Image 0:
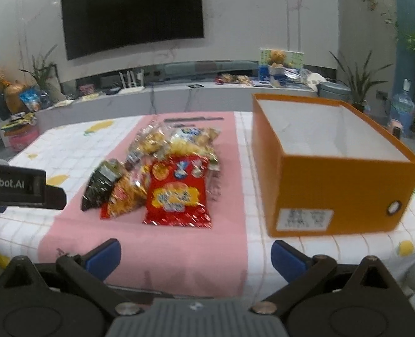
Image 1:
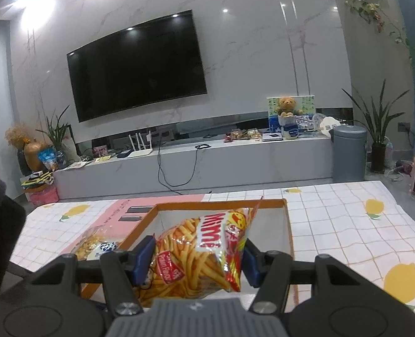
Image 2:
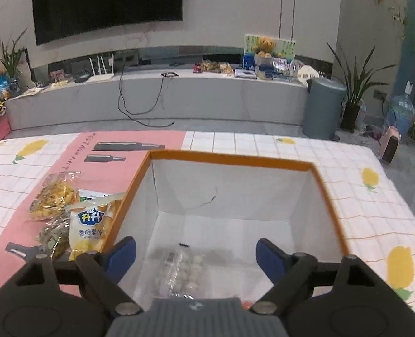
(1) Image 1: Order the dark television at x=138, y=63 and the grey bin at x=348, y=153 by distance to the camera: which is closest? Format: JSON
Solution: {"answer": "grey bin"}
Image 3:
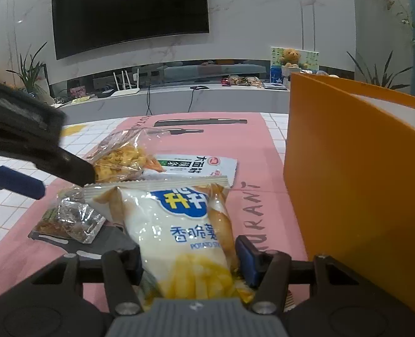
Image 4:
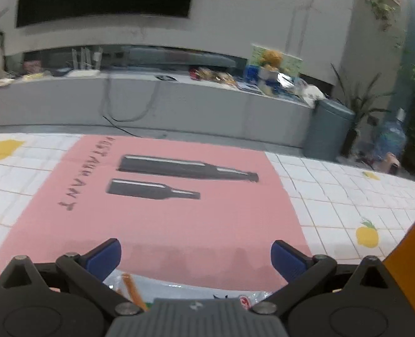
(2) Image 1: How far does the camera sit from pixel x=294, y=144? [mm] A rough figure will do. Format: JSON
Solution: {"answer_mm": 1544}
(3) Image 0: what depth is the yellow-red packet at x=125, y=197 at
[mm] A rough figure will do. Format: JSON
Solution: {"answer_mm": 321}
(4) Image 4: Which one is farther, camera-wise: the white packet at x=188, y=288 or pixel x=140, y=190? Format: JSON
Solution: {"answer": "pixel x=140, y=190"}
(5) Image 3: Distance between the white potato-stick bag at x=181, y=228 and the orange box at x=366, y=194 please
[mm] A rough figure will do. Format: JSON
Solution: {"answer_mm": 80}
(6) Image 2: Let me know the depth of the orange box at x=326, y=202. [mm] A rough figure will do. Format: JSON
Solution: {"answer_mm": 230}
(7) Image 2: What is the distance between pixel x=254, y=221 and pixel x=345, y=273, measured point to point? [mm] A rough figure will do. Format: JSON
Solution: {"answer_mm": 278}
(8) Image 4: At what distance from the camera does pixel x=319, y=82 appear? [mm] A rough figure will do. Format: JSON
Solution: {"answer_mm": 1584}
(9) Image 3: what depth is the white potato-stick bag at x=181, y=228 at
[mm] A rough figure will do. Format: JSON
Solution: {"answer_mm": 98}
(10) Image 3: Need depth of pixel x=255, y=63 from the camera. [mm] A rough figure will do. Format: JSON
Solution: {"answer_mm": 1587}
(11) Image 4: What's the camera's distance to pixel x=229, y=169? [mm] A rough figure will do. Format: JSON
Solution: {"answer_mm": 298}
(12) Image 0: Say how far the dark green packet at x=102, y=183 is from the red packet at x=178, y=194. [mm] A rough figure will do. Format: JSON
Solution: {"answer_mm": 134}
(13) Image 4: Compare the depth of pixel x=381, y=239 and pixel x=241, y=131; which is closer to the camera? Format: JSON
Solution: {"answer": "pixel x=381, y=239"}
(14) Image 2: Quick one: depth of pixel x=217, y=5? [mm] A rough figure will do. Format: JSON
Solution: {"answer_mm": 1357}
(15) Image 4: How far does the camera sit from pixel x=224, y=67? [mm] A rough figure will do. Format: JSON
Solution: {"answer_mm": 1511}
